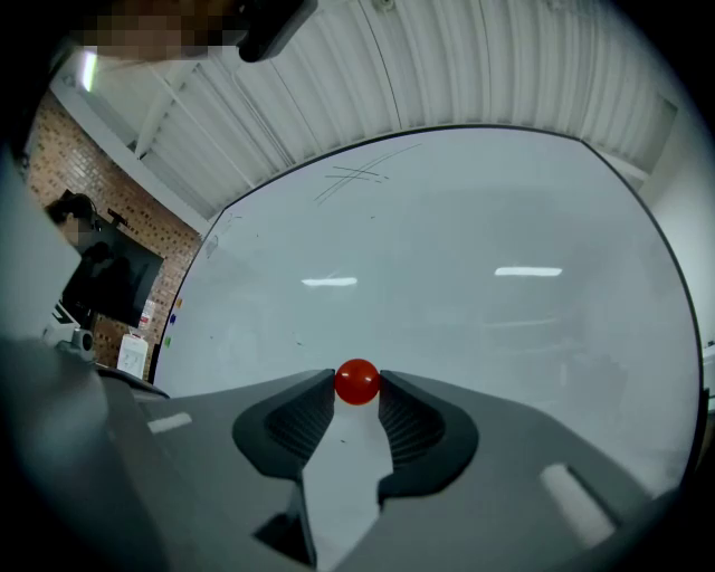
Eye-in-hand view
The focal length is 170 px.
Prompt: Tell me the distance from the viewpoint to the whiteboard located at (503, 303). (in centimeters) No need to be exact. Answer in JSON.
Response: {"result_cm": 11}

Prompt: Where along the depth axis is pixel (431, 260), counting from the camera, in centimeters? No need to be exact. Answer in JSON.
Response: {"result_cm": 15}

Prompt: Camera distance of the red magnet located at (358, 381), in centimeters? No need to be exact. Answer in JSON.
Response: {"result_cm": 10}

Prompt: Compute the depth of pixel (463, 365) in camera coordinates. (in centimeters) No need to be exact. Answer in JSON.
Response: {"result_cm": 11}

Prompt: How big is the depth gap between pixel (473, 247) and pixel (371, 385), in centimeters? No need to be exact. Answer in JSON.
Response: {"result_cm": 4}

